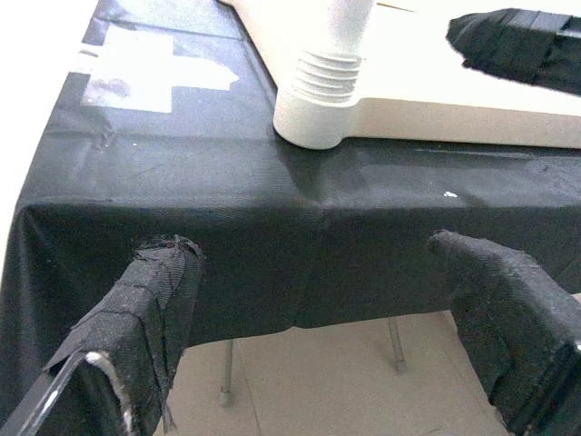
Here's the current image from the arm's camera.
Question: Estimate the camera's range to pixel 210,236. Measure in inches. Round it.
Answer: 8 inches or so.

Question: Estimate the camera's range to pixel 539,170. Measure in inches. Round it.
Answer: 13 inches or so.

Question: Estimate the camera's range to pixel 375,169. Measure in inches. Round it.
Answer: 10 inches or so.

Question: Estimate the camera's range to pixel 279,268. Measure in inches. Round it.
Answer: 9 inches or so.

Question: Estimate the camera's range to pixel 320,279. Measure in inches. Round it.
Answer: 10 inches or so.

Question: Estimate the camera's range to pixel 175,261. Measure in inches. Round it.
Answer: 3 inches or so.

